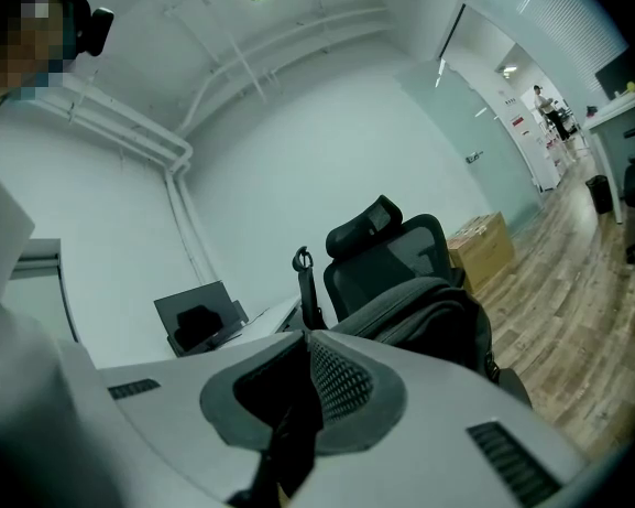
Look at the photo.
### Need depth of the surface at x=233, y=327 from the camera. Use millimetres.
Roughly 1250 millimetres.

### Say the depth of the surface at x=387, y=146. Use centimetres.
The surface at x=387, y=146 sits about 160.3 centimetres away.

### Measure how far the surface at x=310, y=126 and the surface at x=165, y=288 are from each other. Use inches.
approx 87.5 inches

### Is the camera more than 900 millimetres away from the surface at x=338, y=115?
yes

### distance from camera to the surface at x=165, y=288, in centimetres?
It's about 103.0 centimetres away.

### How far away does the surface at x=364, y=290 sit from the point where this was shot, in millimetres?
It's about 682 millimetres away.

